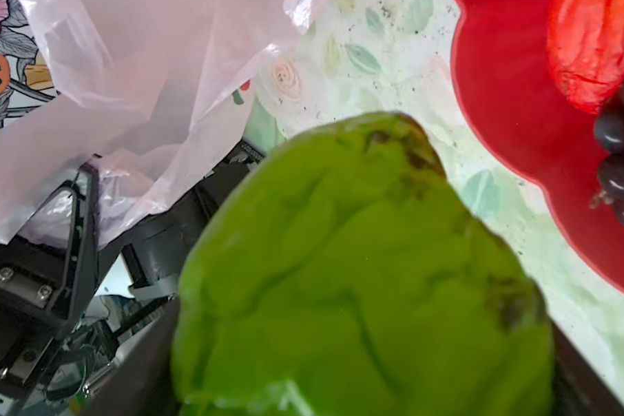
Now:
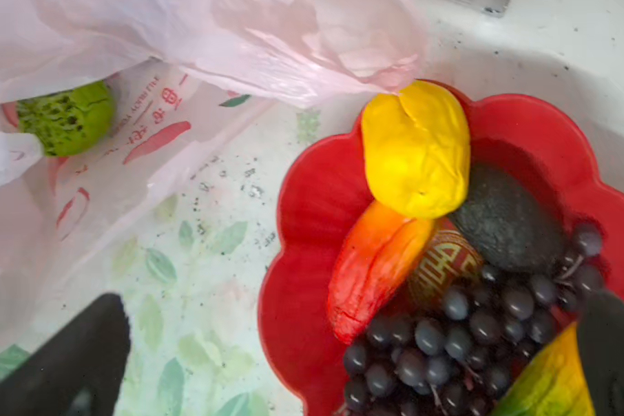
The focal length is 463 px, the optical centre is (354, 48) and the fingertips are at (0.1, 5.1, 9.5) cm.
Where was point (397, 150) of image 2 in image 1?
out of view
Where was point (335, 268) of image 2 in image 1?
[551, 17]
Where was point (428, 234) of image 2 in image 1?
out of view
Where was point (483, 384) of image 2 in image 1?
out of view
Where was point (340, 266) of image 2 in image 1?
[557, 13]
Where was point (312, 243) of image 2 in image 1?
out of view
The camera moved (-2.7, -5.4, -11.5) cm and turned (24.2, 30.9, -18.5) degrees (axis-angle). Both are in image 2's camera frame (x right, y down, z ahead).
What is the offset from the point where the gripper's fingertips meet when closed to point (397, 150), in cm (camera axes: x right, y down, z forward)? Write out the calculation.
Match in image 1: out of view, so can't triangulate
Estimated depth: about 26.4 cm
Right of the camera: about 2.4 cm
Down from the camera: about 5.4 cm
From the fingertips = (right, down, depth) - fingertips = (2.4, 5.4, 26.4) - (0.1, 5.1, 9.5) = (2.3, 0.3, 16.9) cm
Between the fingers? no
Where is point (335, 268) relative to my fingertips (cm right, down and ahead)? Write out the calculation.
Match in image 1: (551, 17)
Lens distortion: small
With the camera's turn undone = (551, 17) rotated by (-24.2, -30.9, 18.5) degrees = (262, 242)
Shift in x = 262 - 335 = -73 px
Pixels from centre = 262 - 354 = -92 px
Depth = (focal length * move right - pixels from centre * move ahead) / shift = (463 * (-2.7) - (-92) * (-11.5)) / (-73) = (-1250.1 - 1058) / (-73) = -2308.1 / (-73) = 31.6 cm
Right of the camera: about -1.3 cm
Down from the camera: about 14.0 cm
From the fingertips = (right, down, depth) - fingertips = (-1.3, 14.0, 31.6) - (0.1, 5.1, 9.5) = (-1.4, 8.9, 22.1) cm
Between the fingers? no
